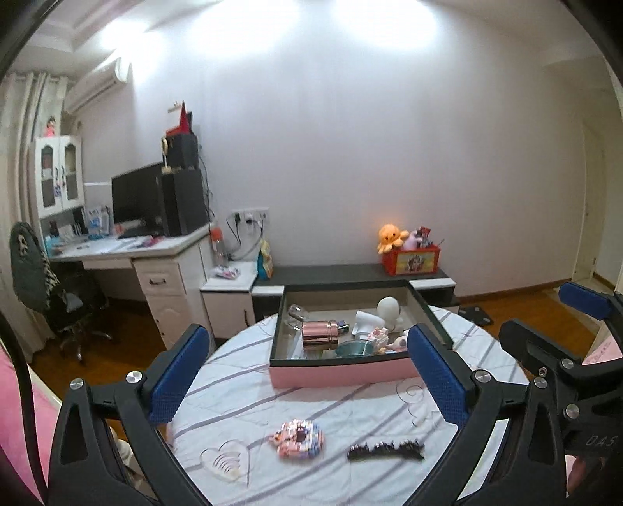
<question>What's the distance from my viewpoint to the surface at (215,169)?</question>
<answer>approximately 4.5 feet</answer>
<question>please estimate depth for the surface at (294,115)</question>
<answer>approximately 4.2 feet</answer>
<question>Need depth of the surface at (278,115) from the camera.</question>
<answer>approximately 4.2 feet</answer>
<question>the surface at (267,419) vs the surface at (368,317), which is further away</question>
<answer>the surface at (368,317)</answer>
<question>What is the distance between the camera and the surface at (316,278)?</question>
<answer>approximately 4.5 feet</answer>
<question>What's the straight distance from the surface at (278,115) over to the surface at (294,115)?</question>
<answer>approximately 0.3 feet</answer>
